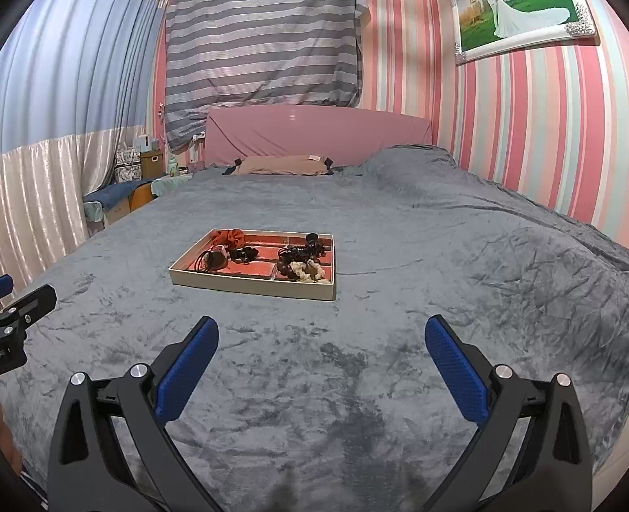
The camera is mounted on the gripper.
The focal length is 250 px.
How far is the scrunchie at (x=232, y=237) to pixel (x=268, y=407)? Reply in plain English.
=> Just about 43.8 cm.
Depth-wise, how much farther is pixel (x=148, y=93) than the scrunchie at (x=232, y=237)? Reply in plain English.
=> Approximately 109.6 cm.
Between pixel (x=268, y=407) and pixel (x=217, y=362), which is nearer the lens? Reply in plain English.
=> Closer: pixel (x=268, y=407)
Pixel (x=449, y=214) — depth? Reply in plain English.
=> 75.5 cm.
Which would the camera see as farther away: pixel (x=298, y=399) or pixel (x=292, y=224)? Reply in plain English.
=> Pixel (x=292, y=224) is further.
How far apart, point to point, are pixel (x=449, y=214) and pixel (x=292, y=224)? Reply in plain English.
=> Around 52.5 cm.
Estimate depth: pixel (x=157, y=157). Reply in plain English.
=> Pixel (x=157, y=157) sits about 193.0 cm away.
